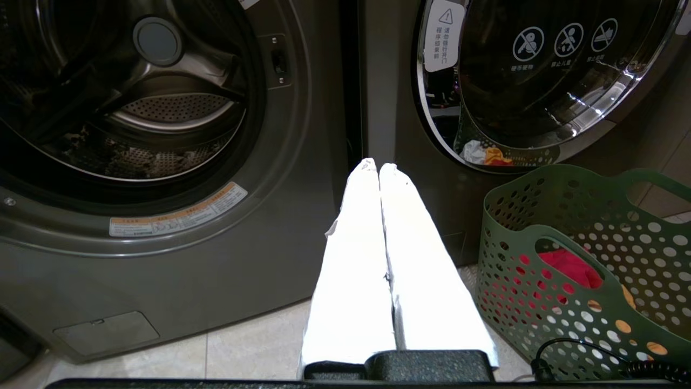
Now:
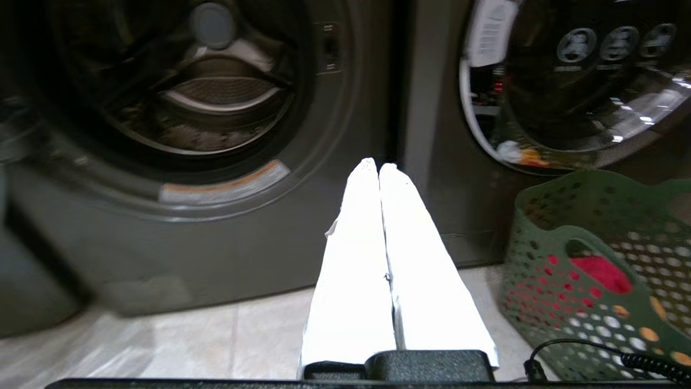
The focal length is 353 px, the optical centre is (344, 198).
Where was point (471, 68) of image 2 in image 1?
[426, 72]
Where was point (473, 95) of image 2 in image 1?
[431, 97]
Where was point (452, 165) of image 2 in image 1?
[417, 171]
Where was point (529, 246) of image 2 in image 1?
[499, 247]
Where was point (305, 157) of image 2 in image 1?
[265, 175]
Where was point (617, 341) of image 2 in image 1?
[593, 335]
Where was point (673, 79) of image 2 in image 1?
[622, 71]
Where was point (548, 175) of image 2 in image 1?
[512, 173]
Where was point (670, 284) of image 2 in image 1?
[636, 271]
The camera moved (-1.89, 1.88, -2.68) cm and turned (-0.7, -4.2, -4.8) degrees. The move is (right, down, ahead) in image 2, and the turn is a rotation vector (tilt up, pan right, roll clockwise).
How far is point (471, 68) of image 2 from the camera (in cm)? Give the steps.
In image 1: (426, 72)
Lens distortion: small
Without the rotation = (426, 72) rotated by (0.7, 4.2, 4.8) degrees = (465, 73)
Shift in x = 465 - 471 = -6 px, too small to triangulate
Depth ~ 55.5 cm
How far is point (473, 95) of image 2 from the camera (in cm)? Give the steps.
In image 1: (431, 97)
Lens distortion: small
Without the rotation = (431, 97) rotated by (0.7, 4.2, 4.8) degrees = (468, 99)
Shift in x = 468 - 473 = -5 px, too small to triangulate
Depth ~ 58.6 cm
